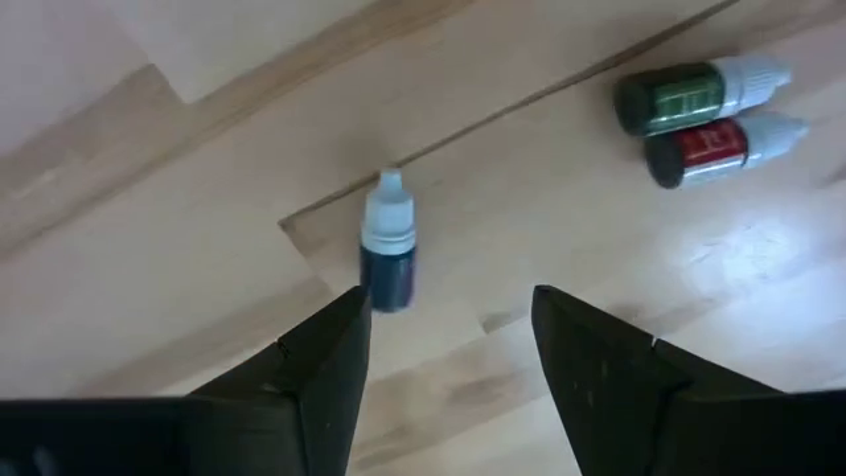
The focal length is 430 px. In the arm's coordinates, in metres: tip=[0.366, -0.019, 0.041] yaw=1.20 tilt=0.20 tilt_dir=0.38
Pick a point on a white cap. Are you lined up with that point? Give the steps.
White cap: pixel (389, 233)
Going straight down, the gripper lands at: (432, 222)
Error right in the image ~ -0.017 m
Error up in the image ~ 0.004 m
Image right, in the arm's axes = (cos(yaw), sin(yaw)) = (cos(1.20), sin(1.20)) = (0.362, 0.932)
Image up, in the arm's axes = (-sin(yaw), cos(yaw)) = (-0.932, 0.362)
Move = error right * image right + error up * image up = -0.017 * (0.362, 0.932) + 0.004 * (-0.932, 0.362) = (-0.010, -0.014) m
New position = tip + move = (0.366, -0.019) + (-0.010, -0.014) = (0.356, -0.033) m
Length of the move = sqrt((-0.010)**2 + (-0.014)**2) = 0.017 m
Lined up (within 0.02 m)? 0.017 < 0.02, so yes
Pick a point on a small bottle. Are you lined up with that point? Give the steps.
Small bottle: pixel (674, 98)
Going straight down, the gripper lands at: (432, 222)
Error right in the image ~ 0.070 m
Error up in the image ~ 0.043 m
Image right, in the arm's axes = (cos(yaw), sin(yaw)) = (cos(1.20), sin(1.20)) = (0.362, 0.932)
Image up, in the arm's axes = (-sin(yaw), cos(yaw)) = (-0.932, 0.362)
Move = error right * image right + error up * image up = 0.070 * (0.362, 0.932) + 0.043 * (-0.932, 0.362) = (-0.015, 0.081) m
New position = tip + move = (0.366, -0.019) + (-0.015, 0.081) = (0.351, 0.062) m
Length of the move = sqrt((-0.015)**2 + 0.081**2) = 0.082 m
Lined up (within 0.02 m)? 0.082 >= 0.02, so no
